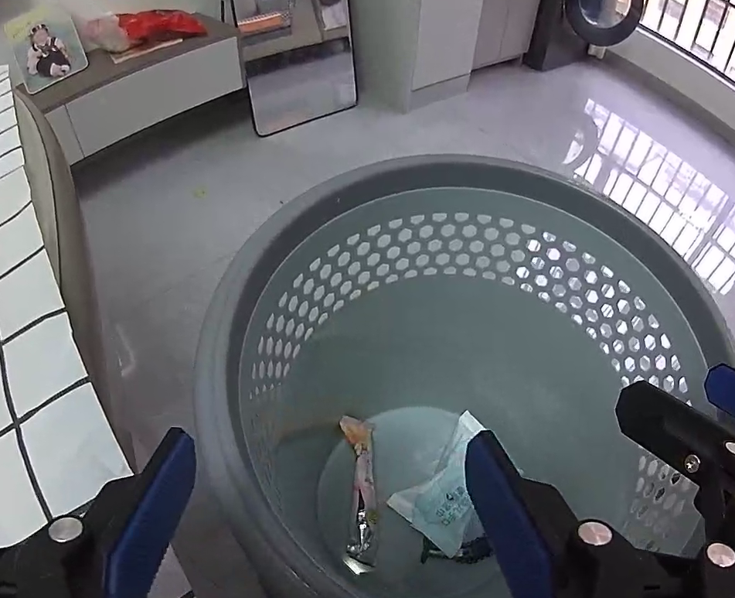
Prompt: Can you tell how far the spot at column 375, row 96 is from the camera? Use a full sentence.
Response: The estimated depth of the spot at column 375, row 96 from the camera is 166.3 centimeters.

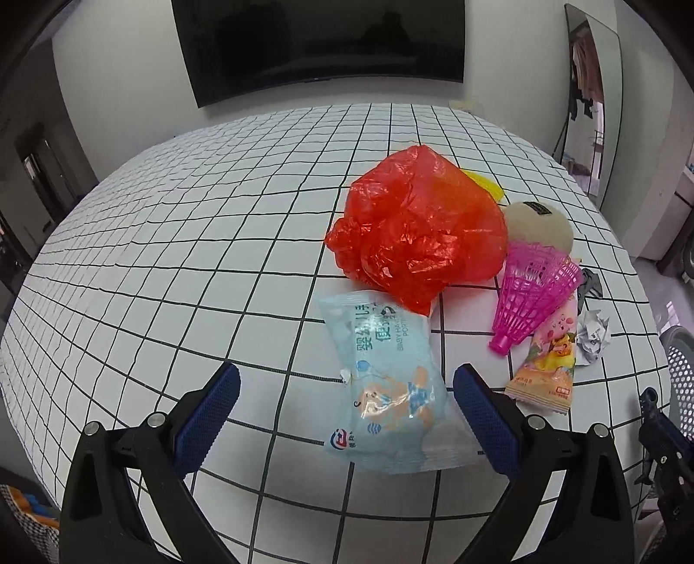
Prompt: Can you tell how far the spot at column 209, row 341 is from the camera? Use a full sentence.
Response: The estimated depth of the spot at column 209, row 341 from the camera is 17.1 centimeters.

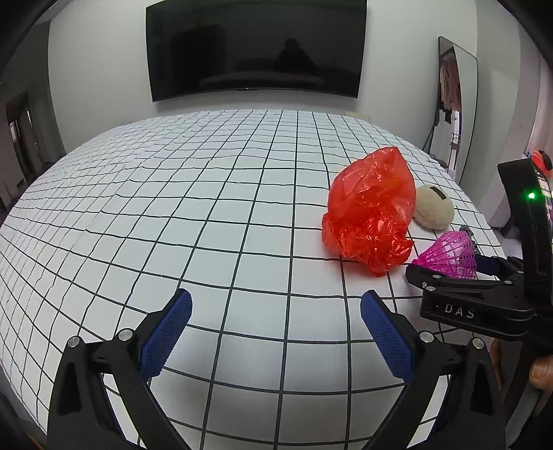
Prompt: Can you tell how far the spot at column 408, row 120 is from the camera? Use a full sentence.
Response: The estimated depth of the spot at column 408, row 120 from the camera is 116.3 centimeters.

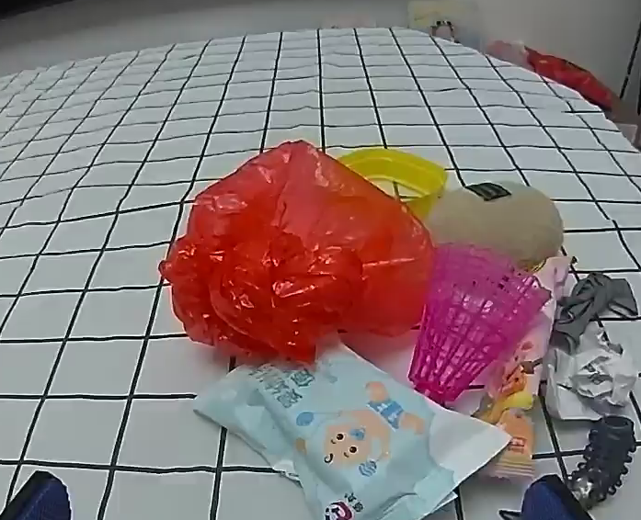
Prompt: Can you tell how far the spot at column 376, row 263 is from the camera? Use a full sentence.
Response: The estimated depth of the spot at column 376, row 263 from the camera is 24.5 centimeters.

